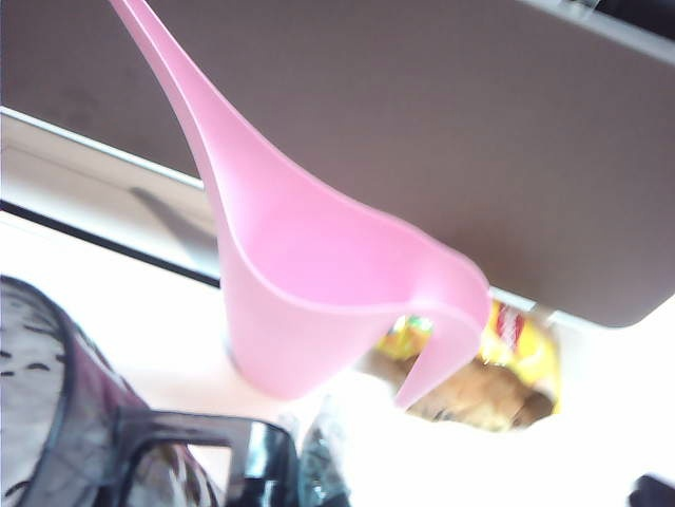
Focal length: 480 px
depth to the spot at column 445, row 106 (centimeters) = 45
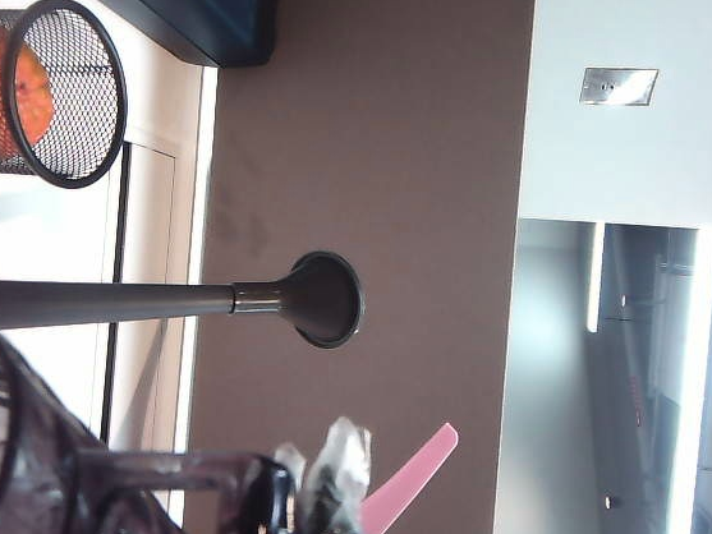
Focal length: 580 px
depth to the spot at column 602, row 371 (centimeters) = 395
